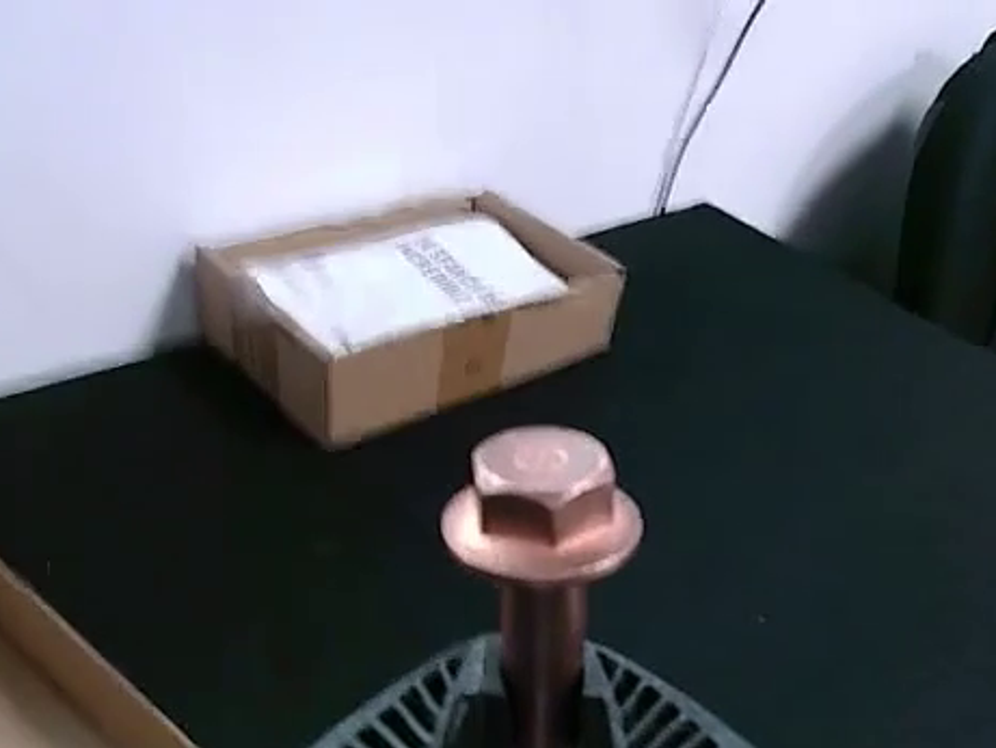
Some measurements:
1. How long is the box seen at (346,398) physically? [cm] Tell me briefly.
20.0 cm, roughly.
